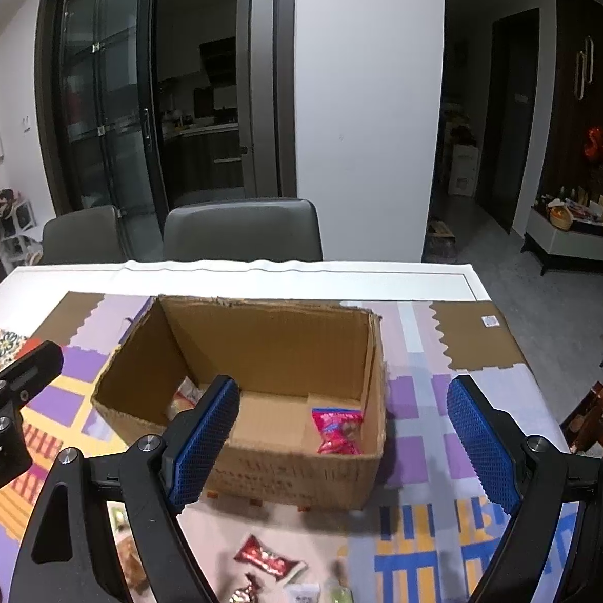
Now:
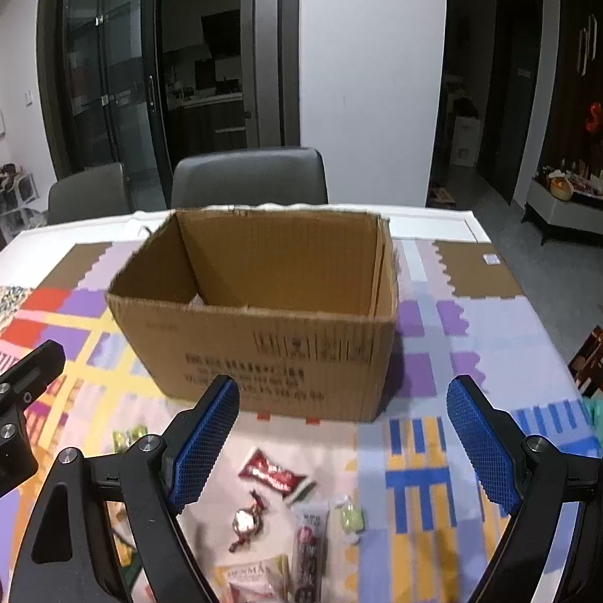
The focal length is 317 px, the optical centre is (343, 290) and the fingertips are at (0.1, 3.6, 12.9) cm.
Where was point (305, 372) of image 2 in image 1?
[292, 483]
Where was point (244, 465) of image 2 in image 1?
[239, 550]
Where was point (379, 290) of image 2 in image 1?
[370, 388]
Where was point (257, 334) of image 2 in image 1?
[244, 460]
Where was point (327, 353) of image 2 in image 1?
[314, 476]
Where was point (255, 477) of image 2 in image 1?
[249, 561]
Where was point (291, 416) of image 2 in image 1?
[283, 503]
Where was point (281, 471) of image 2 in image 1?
[274, 558]
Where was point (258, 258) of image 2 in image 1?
[246, 346]
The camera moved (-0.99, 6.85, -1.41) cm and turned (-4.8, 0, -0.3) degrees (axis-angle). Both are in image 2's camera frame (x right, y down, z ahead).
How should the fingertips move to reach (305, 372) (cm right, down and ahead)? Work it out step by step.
Match in image 1: (292, 483)
Lens distortion: too large to triangulate
Depth ≈ 23.4 cm
Right of the camera ≈ -2.9 cm
Down from the camera ≈ 6.2 cm
Offset = (right, down, depth) - fingertips = (-2.9, 6.2, 23.4) - (0.1, 3.6, 12.9) = (-3.0, 2.6, 10.5) cm
Is that point where the fingertips would close? no
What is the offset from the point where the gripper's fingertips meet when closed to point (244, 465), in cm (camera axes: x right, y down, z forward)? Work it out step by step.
Match in image 1: (239, 550)
Lens distortion: too large to triangulate
Depth ≈ 25.4 cm
Right of the camera ≈ -9.3 cm
Down from the camera ≈ 16.4 cm
Offset = (right, down, depth) - fingertips = (-9.3, 16.4, 25.4) - (0.1, 3.6, 12.9) = (-9.4, 12.8, 12.5) cm
Is that point where the fingertips would close? no
